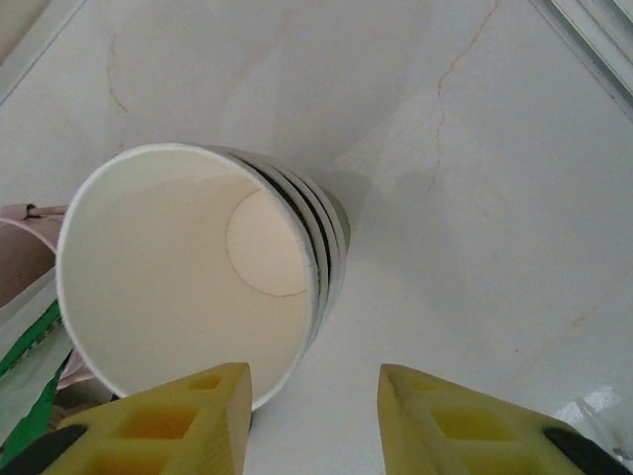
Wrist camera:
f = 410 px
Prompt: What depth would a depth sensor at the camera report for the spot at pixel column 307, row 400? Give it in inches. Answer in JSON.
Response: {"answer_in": 11.6}

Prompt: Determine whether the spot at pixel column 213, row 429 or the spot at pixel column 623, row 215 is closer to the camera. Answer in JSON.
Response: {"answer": "spot at pixel column 213, row 429"}

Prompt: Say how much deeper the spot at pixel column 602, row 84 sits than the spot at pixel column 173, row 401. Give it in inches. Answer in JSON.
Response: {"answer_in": 6.3}

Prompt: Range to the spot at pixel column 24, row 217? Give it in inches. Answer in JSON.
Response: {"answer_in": 8.1}

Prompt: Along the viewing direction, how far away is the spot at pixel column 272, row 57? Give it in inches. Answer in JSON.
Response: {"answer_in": 10.7}

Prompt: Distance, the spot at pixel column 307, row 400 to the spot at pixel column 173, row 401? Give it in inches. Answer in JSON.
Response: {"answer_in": 9.4}

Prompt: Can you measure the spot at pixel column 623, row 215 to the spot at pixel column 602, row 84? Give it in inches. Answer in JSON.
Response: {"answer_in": 3.0}

